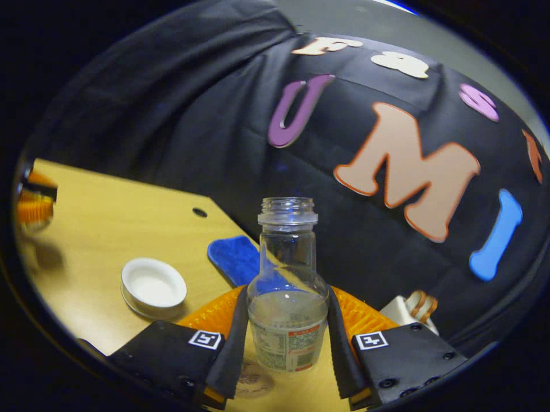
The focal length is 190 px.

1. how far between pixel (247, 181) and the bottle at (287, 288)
623 mm
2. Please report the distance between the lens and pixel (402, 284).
401 mm
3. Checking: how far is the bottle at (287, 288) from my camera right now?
115 mm
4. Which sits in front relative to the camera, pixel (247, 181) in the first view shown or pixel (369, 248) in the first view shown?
pixel (369, 248) in the first view shown
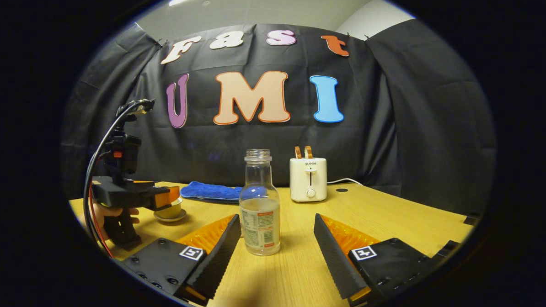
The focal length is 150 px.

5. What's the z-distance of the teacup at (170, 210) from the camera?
273 mm
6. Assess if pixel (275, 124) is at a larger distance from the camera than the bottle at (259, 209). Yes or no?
yes
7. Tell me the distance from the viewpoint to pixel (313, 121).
714 mm
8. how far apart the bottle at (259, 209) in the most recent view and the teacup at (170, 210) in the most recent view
261 mm
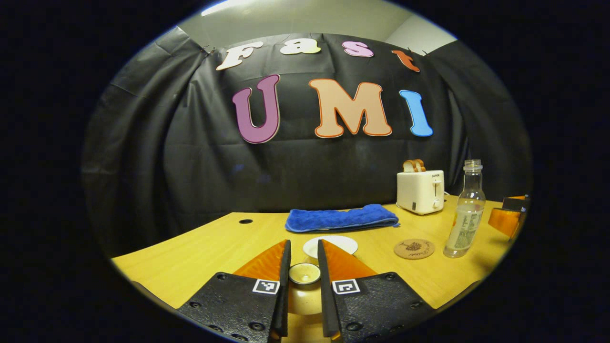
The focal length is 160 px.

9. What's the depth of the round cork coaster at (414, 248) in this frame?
212 mm
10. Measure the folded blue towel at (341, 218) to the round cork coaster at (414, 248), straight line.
222 mm
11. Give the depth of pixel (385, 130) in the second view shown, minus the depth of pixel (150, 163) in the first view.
-110 mm
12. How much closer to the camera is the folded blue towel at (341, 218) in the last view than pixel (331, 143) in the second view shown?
318 mm
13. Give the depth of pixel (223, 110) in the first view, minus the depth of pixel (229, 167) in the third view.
106 mm
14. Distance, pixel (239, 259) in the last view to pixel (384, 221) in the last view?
376 mm
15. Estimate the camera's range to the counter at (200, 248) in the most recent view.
265 mm
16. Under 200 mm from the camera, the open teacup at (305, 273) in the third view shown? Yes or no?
yes
